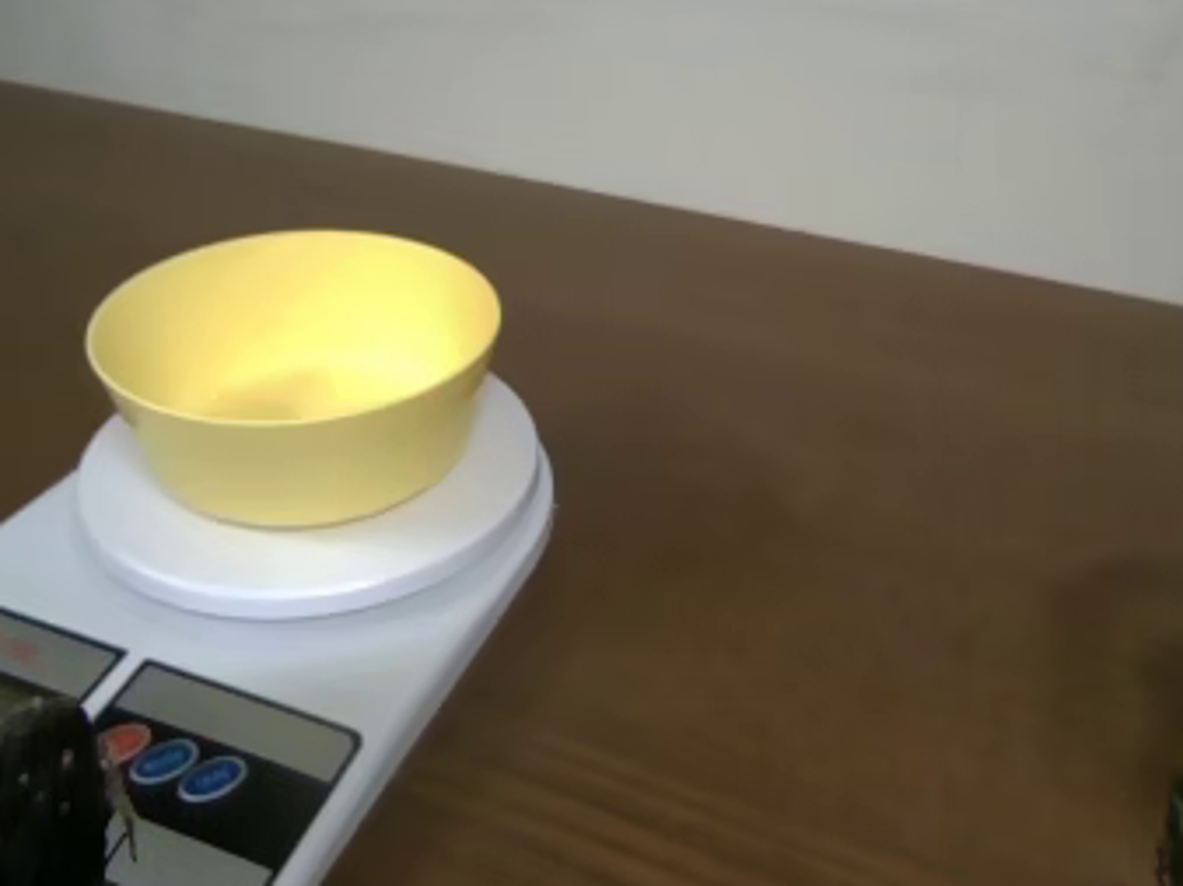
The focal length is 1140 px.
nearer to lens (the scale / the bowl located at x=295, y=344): the scale
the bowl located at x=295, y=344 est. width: 0.108 metres
